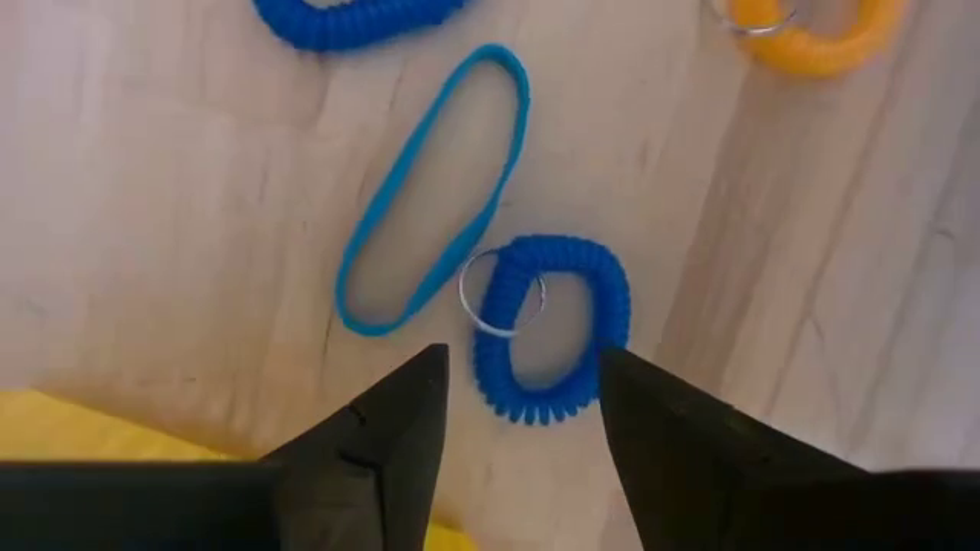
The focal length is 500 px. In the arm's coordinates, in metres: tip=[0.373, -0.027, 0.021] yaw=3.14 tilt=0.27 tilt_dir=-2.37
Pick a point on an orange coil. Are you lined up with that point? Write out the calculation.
Orange coil: at (804, 54)
Where the gripper would land: (506, 328)
Gap right in the picture ≈ 0.085 m
Gap up in the picture ≈ 0.076 m
Picture right, in the arm's axes = (cos(yaw), sin(yaw)) = (cos(3.14), sin(3.14)) = (-1.000, 0.002)
Picture up, in the arm's axes = (-sin(yaw), cos(yaw)) = (-0.002, -1.000)
Move = gap right × picture right + gap up × picture up = 0.085 × (-1.000, 0.002) + 0.076 × (-0.002, -1.000) = (-0.085, -0.076) m
Target = tip + move = (0.373, -0.027) + (-0.085, -0.076) = (0.288, -0.103) m
Length of the move = √((-0.085)² + (-0.076)²) = 0.114 m
Lined up (within 0.02 m)? 0.114 ≥ 0.02, so no
